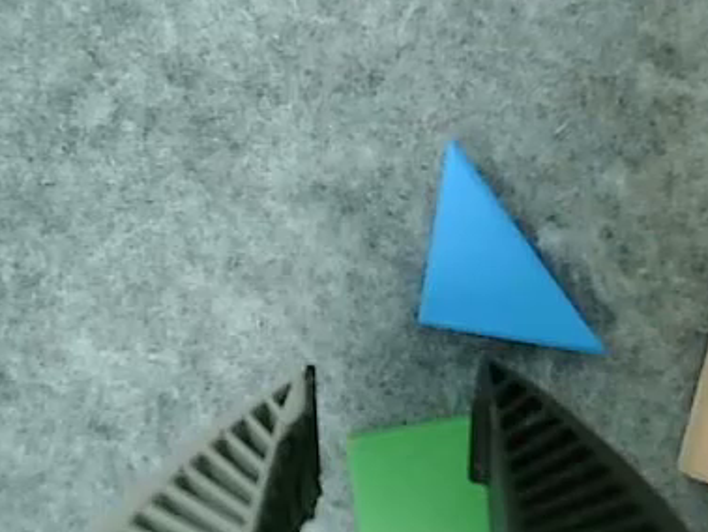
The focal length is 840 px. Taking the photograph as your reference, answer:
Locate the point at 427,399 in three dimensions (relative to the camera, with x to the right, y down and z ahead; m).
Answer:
(0.014, 0.026, 0.161)

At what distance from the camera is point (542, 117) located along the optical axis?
16.6 cm

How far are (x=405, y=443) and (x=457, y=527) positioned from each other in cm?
1.7

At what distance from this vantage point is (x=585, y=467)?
0.337 feet

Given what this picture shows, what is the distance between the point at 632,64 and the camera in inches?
6.53

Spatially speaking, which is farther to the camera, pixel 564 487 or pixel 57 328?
pixel 57 328

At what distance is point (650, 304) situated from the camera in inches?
6.30

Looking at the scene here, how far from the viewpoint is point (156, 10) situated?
0.17 metres

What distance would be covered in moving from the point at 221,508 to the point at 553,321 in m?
0.07

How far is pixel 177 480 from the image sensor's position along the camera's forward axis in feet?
0.35

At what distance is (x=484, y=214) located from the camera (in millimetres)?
156

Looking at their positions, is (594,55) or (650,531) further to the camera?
(594,55)

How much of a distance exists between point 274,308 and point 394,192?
32 millimetres

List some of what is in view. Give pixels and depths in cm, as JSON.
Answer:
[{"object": "green square", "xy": [418, 523], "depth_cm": 14.9}, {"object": "blue triangle", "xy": [493, 276], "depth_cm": 15.4}]

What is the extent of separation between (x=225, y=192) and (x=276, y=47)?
0.03 m

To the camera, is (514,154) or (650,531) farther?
(514,154)

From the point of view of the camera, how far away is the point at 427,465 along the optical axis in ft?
0.49

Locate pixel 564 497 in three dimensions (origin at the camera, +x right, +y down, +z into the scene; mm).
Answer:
(25, 27, 98)
